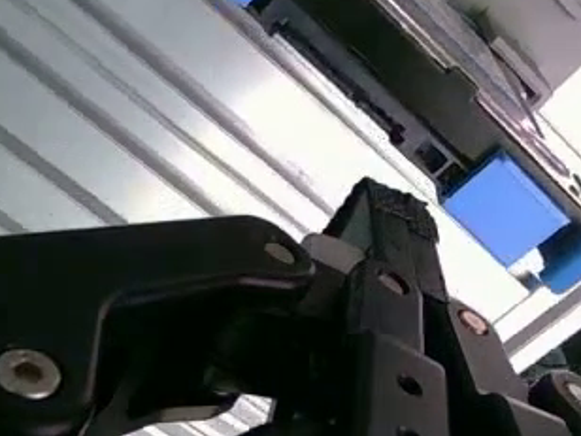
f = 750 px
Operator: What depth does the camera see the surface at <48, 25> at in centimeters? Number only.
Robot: 33.8
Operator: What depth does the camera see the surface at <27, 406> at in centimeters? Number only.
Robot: 7.0
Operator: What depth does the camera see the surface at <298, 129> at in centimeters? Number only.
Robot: 34.9
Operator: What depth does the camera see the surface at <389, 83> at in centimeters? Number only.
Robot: 17.6
